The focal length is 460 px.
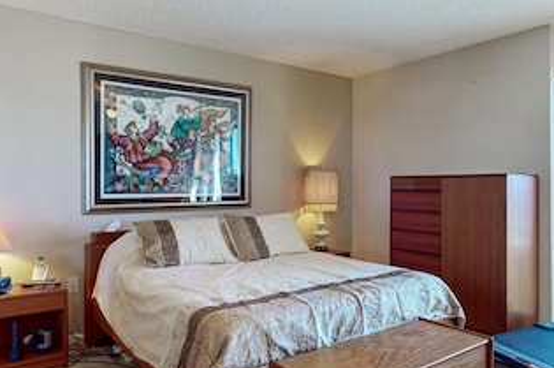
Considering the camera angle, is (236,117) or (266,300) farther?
(236,117)

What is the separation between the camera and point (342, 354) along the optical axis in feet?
6.57

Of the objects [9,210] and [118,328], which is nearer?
[118,328]

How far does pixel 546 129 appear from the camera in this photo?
12.2 feet

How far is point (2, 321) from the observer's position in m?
3.22

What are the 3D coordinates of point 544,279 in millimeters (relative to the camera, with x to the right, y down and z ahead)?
(2135, 775, 3599)

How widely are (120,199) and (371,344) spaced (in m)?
2.45

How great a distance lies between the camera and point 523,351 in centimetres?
278

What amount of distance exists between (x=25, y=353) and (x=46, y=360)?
0.64 feet

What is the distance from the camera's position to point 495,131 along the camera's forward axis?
4.05m

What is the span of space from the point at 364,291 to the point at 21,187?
2.55m

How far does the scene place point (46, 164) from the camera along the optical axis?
350cm

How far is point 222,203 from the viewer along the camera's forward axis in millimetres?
4302

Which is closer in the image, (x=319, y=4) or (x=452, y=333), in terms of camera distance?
(x=452, y=333)

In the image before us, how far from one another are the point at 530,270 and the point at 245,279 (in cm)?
231

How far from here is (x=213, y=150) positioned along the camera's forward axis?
428 cm

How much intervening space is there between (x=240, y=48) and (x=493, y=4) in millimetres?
2067

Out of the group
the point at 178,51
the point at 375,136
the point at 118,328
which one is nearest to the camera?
the point at 118,328

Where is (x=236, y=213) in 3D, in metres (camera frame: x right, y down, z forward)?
(-0.38, 0.31, 4.40)

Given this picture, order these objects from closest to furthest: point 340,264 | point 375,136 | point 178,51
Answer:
point 340,264
point 178,51
point 375,136

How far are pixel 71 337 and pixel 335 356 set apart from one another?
2405 millimetres

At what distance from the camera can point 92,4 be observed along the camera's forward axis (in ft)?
11.3

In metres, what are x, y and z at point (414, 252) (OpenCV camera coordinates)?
(1.19, 0.62, 3.95)
